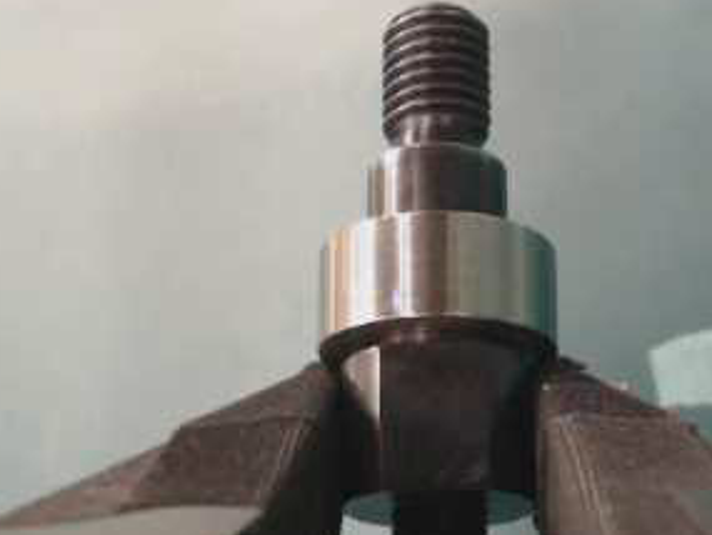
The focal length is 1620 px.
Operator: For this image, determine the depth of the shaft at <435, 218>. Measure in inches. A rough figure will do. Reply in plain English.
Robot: It's about 6in away.
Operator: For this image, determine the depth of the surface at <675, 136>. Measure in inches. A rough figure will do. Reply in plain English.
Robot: It's about 10in away.
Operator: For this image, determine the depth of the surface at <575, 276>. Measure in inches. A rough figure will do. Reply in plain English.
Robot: It's about 9in away.
